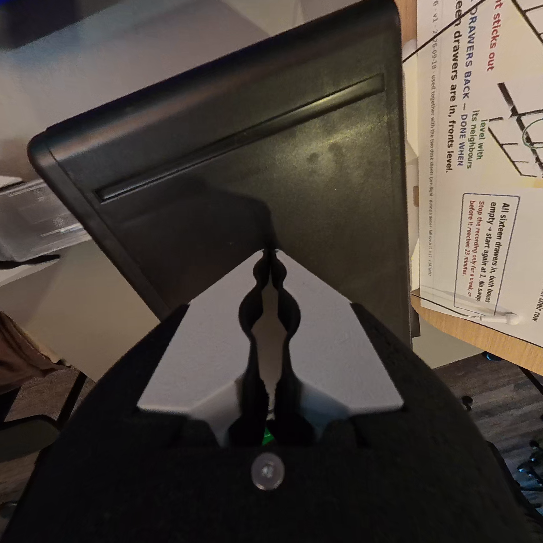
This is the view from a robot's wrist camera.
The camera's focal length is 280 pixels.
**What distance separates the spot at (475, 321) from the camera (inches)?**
around 10.8 in

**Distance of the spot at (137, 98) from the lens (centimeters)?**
around 11.3 cm

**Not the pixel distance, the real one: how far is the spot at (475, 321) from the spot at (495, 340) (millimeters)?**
around 24 mm

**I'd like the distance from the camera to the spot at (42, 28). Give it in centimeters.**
around 24.9 cm

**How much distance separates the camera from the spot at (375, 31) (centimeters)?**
around 10.9 cm

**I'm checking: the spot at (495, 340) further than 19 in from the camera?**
no

